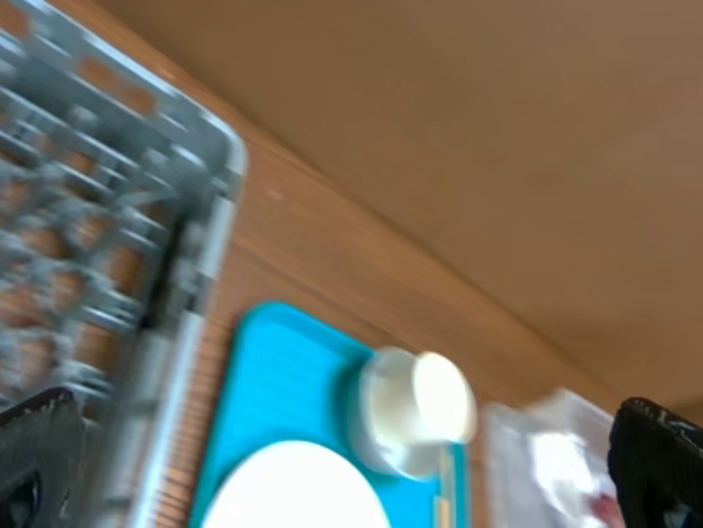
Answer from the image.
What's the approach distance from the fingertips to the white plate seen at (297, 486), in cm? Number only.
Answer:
23.4
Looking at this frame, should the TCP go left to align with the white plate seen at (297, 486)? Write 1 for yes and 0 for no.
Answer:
1
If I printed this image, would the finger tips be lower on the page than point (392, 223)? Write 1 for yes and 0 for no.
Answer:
1
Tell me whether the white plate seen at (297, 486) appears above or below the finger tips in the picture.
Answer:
below
